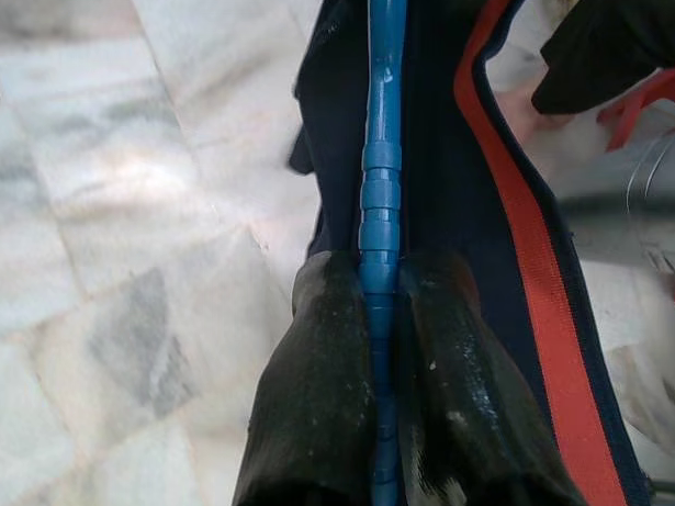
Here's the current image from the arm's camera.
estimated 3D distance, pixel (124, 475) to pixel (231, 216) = 476 mm
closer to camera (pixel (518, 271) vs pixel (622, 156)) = Pixel (518, 271)
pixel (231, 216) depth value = 850 mm
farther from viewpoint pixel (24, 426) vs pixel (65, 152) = Pixel (65, 152)
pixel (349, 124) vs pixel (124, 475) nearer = Pixel (349, 124)
